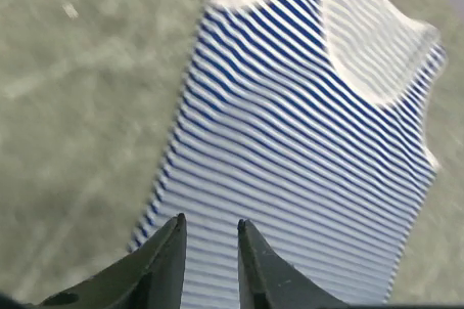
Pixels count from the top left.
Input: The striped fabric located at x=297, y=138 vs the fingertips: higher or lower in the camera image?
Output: higher
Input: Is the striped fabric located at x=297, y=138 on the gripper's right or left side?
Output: right
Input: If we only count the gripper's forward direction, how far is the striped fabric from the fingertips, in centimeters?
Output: 20 centimetres
